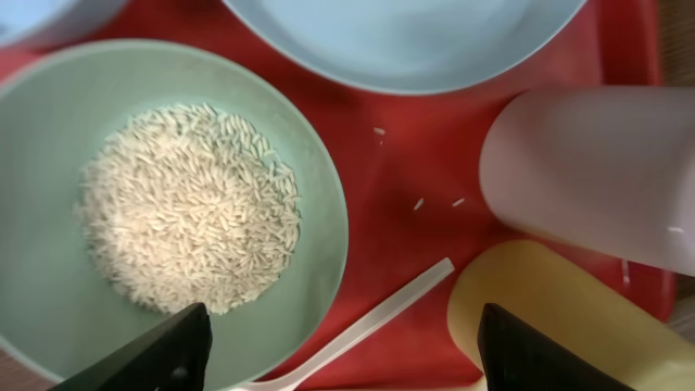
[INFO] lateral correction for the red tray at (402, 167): 2.7 cm right
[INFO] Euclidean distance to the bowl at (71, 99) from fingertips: 11.1 cm
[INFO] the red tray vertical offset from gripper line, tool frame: 1.0 cm up
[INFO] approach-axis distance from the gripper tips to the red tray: 8.8 cm
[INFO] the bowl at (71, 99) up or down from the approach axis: up
